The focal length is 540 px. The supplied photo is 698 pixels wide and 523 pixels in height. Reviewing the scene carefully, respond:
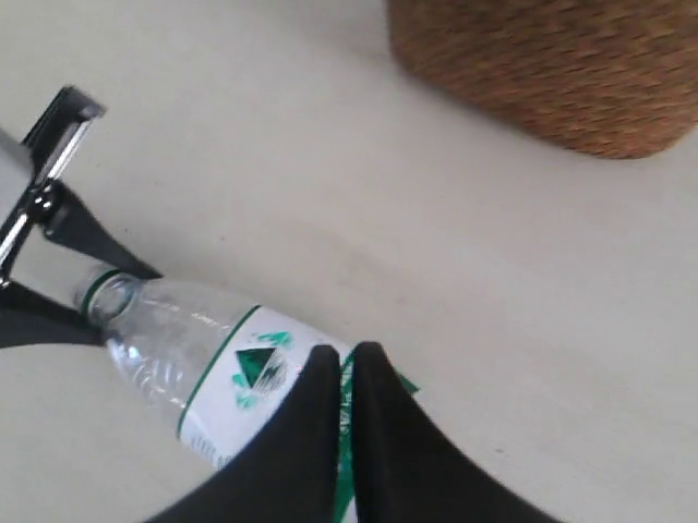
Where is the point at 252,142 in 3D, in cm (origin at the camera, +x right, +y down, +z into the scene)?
(-6.1, -6.3, 34.7)

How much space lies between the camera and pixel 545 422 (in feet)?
0.873

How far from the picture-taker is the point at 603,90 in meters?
0.232

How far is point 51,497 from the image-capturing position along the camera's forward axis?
30.3 centimetres

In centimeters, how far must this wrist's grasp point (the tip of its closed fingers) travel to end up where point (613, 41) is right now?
15.9

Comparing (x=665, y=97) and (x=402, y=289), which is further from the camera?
(x=402, y=289)

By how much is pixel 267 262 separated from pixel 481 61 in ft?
0.534

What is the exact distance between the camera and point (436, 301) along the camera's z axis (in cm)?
29.4

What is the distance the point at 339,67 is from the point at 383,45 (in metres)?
0.031

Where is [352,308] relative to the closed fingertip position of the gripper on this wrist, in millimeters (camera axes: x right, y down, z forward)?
(3, 7, 182)

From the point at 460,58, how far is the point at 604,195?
11.4 cm

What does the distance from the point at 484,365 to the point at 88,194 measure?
27.3 centimetres

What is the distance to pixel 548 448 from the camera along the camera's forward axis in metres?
0.262

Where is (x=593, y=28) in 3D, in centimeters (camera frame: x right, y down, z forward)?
(8.6, -7.4, 19.0)

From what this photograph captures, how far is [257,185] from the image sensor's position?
1.106 feet

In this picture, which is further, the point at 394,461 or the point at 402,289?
the point at 402,289

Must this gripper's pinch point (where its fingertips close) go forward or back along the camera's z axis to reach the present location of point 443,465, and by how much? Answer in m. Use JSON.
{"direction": "back", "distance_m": 0.049}

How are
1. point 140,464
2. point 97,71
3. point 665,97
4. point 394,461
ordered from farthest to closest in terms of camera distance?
point 97,71 → point 140,464 → point 665,97 → point 394,461

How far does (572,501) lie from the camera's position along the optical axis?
0.832 ft

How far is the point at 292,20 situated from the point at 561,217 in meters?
0.219

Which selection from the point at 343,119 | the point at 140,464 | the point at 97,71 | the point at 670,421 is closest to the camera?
the point at 670,421

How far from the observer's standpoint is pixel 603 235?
287 millimetres

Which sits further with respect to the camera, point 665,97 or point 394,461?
point 665,97

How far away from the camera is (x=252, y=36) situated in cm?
37.1

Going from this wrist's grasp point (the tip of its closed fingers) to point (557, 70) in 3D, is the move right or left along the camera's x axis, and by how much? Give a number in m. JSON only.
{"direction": "right", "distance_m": 0.088}

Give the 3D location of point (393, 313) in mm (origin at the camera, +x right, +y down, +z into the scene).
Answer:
(25, 41, 297)

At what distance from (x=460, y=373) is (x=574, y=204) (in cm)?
11.1
